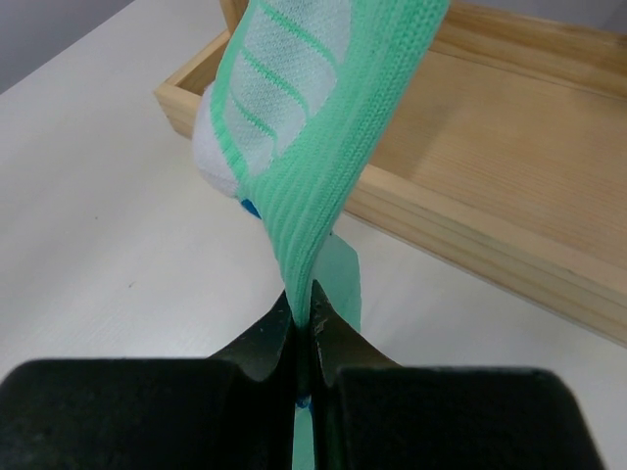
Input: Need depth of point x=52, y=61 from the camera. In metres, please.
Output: 0.497 metres
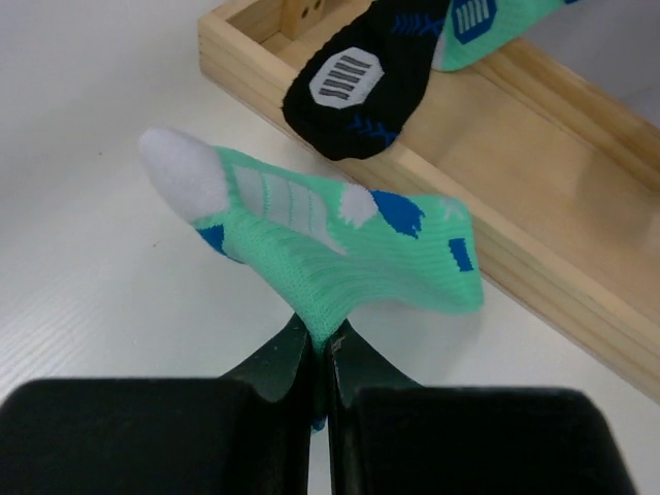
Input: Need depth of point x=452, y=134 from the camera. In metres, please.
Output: 0.385 metres
